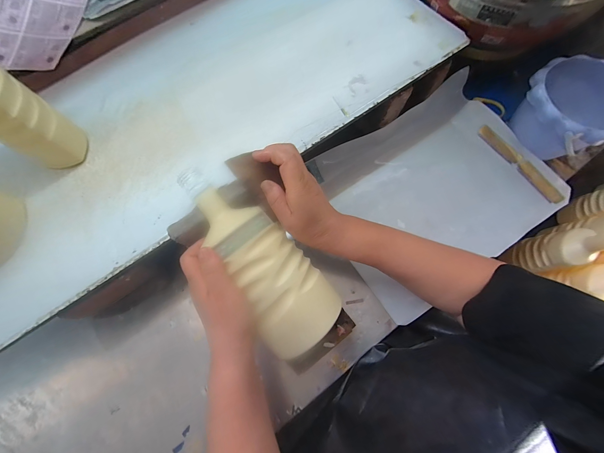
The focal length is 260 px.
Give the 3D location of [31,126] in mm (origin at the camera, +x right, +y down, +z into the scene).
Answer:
(-332, -122, 313)

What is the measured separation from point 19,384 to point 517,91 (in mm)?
1042

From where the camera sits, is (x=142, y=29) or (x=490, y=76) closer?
(x=142, y=29)

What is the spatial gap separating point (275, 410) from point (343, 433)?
162mm

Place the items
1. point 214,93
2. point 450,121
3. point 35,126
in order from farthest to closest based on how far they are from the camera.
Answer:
point 450,121 → point 214,93 → point 35,126

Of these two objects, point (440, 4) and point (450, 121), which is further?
point (450, 121)

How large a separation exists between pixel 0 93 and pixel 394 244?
0.48m

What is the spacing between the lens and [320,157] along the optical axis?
1.537 ft

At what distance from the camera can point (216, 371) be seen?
0.26m

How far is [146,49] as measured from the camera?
44.0cm

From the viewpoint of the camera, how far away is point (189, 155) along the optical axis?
0.38 m

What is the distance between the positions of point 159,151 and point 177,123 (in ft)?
0.17

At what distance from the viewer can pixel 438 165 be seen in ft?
1.62

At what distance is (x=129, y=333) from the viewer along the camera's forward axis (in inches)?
16.38

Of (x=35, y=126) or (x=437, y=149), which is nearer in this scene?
(x=35, y=126)

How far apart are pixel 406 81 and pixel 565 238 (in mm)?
453

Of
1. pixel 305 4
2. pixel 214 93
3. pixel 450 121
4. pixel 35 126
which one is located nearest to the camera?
pixel 35 126

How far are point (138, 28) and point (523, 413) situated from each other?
71.4 centimetres

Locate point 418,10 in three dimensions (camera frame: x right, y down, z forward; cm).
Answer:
(19.0, -35.4, 42.1)

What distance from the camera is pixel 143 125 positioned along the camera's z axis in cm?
39.4

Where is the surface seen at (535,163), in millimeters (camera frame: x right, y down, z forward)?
(414, -112, 457)

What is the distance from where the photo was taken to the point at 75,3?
1.497ft

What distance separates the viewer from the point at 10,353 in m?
0.42
